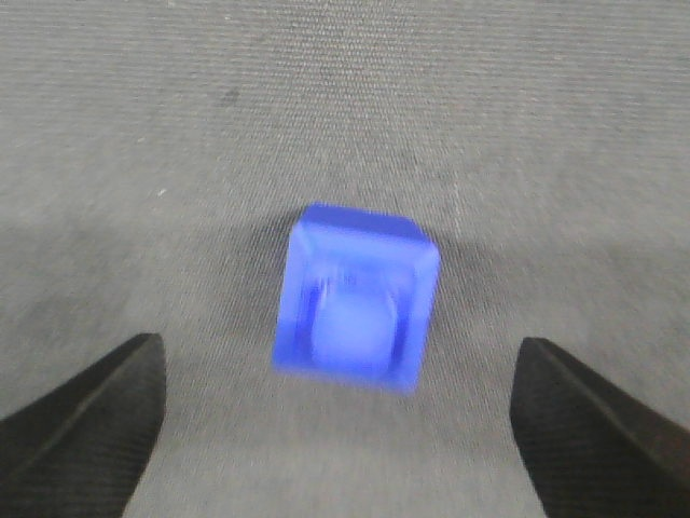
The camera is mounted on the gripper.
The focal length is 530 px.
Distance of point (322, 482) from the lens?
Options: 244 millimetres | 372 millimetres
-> 244 millimetres
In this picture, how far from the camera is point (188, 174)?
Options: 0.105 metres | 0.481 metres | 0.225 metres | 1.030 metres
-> 0.225 metres
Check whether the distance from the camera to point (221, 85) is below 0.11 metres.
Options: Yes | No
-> No
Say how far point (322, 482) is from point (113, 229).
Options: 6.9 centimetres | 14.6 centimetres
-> 14.6 centimetres
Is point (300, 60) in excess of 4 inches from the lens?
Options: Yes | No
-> Yes
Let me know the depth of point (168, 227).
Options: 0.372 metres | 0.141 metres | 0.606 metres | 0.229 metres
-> 0.229 metres
